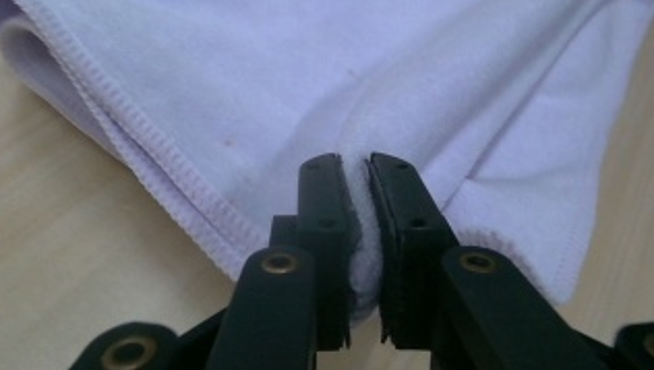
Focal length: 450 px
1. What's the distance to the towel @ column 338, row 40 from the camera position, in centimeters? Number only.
18.8
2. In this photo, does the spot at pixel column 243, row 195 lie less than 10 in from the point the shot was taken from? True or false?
true
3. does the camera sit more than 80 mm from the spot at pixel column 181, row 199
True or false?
true
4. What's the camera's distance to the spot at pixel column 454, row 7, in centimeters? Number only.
20.6
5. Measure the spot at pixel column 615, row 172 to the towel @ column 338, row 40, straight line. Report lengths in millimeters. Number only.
145
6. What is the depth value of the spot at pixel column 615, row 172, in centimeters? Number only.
21.5
